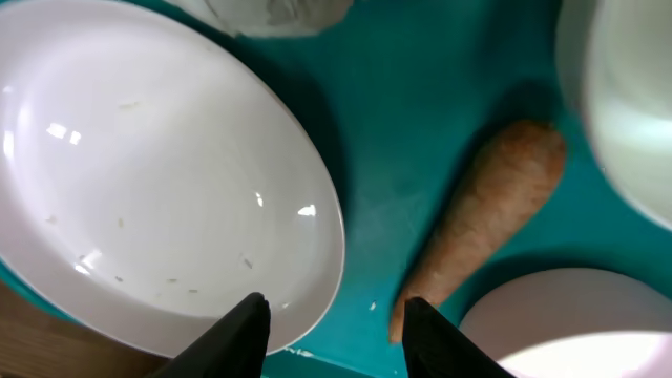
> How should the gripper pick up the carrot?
Close the fingers gently across its narrow sides near the middle, then lift it straight up.
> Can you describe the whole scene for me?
A shiny white plate with a few small specks on it lies on a teal surface, with an orange-brown carrot to its right. Pale, rounded dishes are partly in view along the right side, and a whitish object shows at the top edge. Two black gripper fingers reach in from the bottom, and a brown area is visible in the lower left corner.
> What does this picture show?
It shows a robot gripper above a teal surface holding a white plate, a carrot and some pale dishes.
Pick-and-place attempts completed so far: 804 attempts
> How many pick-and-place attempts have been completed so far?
So far, 804 attempts have been completed.
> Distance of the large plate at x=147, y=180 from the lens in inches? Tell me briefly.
The depth is 6.4 inches.
